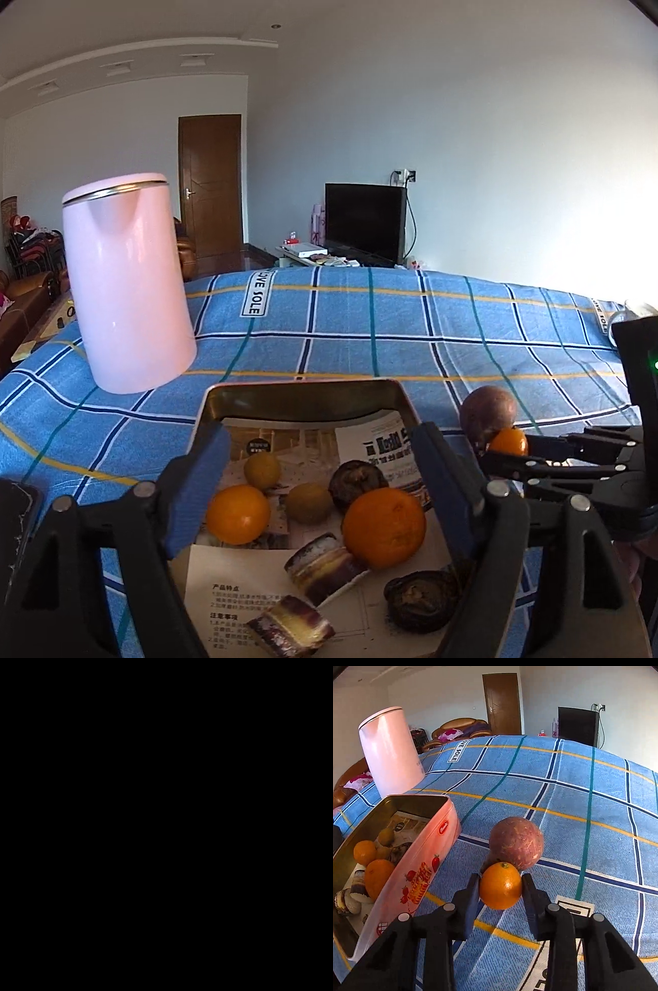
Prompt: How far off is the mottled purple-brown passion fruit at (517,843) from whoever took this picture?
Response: ~11.2 centimetres

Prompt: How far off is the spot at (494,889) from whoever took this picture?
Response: ~9.9 centimetres

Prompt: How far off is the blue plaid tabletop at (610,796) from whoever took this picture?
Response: ~20.3 centimetres

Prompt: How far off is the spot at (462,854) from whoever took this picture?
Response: ~16.3 centimetres

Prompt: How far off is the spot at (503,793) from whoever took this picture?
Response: ~24.0 centimetres

